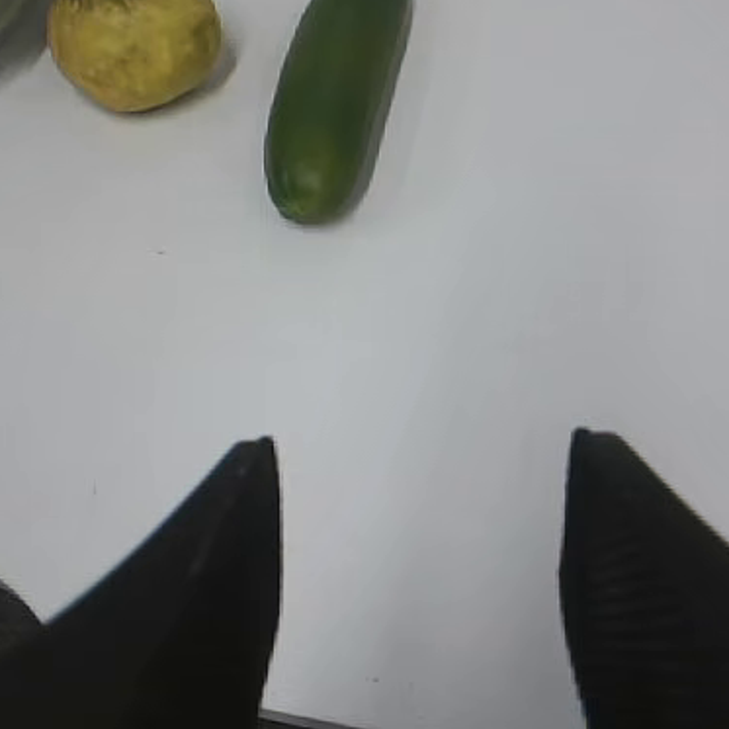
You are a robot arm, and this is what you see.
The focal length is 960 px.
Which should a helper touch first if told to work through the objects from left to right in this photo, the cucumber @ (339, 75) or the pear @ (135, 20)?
the pear

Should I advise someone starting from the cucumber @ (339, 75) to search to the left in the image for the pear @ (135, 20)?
yes

